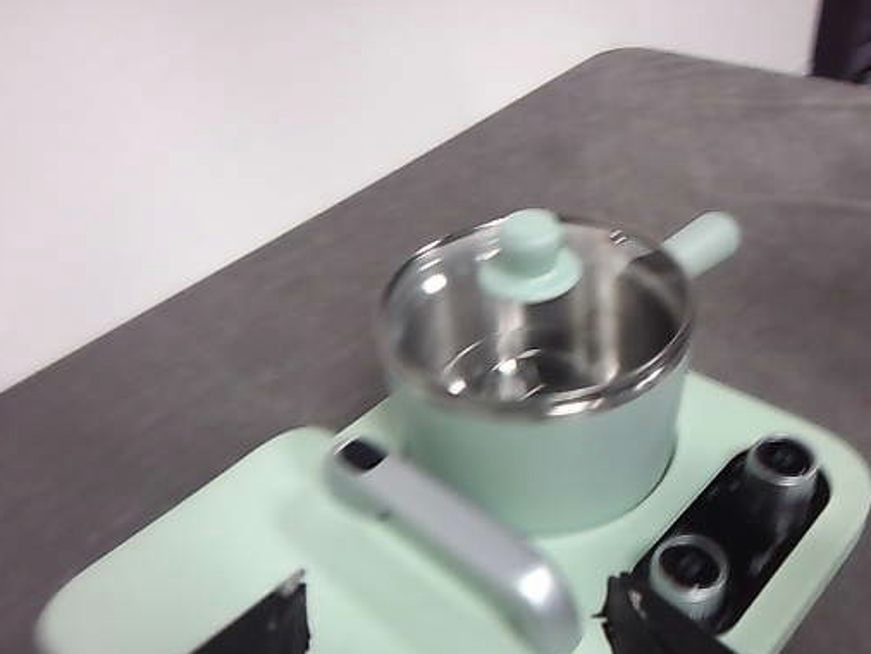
Query: check: width of the mint-green knob < 2 centimetres? (Y/N)
Result: N
